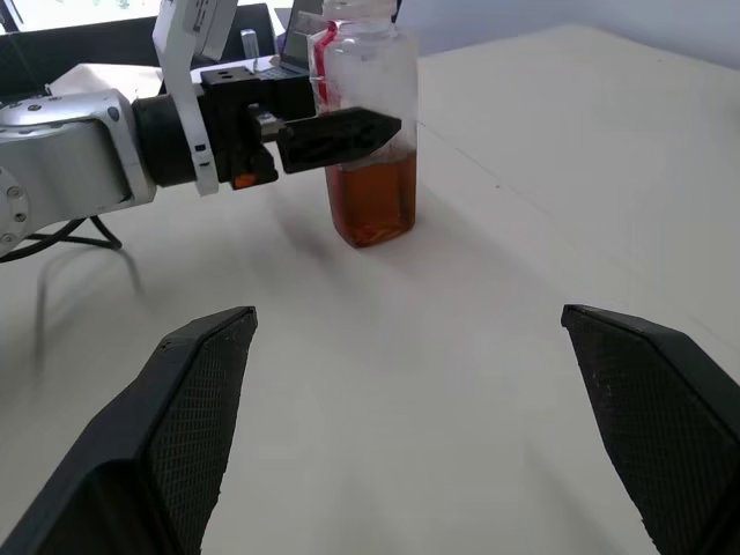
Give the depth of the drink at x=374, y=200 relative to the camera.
Roughly 29.3 centimeters from the viewpoint.
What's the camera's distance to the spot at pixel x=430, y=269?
Roughly 29.8 centimeters.
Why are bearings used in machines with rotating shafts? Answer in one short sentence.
Bearings support the shaft and reduce friction as it turns.
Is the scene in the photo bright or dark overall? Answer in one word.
Bright
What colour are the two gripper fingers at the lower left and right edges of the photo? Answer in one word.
Black
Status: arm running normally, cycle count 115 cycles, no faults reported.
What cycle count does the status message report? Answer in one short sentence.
The status message reports a count of 115 cycles.
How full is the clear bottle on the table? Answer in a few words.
Less than half full
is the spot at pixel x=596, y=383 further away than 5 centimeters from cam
Yes
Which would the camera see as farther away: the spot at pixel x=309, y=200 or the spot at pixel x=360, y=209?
The spot at pixel x=309, y=200, it's more distant.
